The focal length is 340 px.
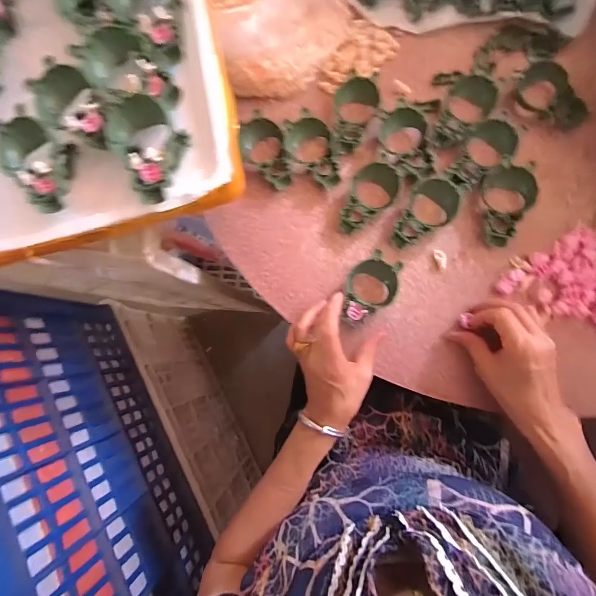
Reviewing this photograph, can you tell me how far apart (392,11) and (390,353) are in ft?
1.51

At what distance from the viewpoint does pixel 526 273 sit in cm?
40.5

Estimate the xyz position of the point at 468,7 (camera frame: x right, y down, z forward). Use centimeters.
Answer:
(22.7, -38.6, 45.4)

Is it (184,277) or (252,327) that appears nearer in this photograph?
(184,277)

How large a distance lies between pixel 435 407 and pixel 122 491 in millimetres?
532

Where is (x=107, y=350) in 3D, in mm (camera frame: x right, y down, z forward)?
(-421, 117, 757)

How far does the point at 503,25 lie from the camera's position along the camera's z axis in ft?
1.46

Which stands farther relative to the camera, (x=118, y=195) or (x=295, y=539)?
(x=118, y=195)

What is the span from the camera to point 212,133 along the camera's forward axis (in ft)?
1.05

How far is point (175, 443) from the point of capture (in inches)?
29.70

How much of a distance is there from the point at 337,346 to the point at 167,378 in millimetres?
669

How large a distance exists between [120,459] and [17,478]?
0.640ft

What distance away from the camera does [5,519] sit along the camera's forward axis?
0.39 m

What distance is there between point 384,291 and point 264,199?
19.6 cm

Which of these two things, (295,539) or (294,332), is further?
(294,332)

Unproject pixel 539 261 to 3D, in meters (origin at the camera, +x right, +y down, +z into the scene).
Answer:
(0.284, -0.043, 0.403)

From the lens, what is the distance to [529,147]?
0.44 m

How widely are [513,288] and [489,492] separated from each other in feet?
0.75

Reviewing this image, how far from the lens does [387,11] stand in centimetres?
46.6

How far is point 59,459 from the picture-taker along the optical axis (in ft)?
1.65

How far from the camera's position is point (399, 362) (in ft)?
1.38

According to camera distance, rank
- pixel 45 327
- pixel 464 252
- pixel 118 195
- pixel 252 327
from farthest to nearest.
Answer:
pixel 252 327 > pixel 45 327 > pixel 464 252 > pixel 118 195

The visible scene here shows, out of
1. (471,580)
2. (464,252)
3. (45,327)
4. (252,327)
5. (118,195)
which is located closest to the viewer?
(471,580)
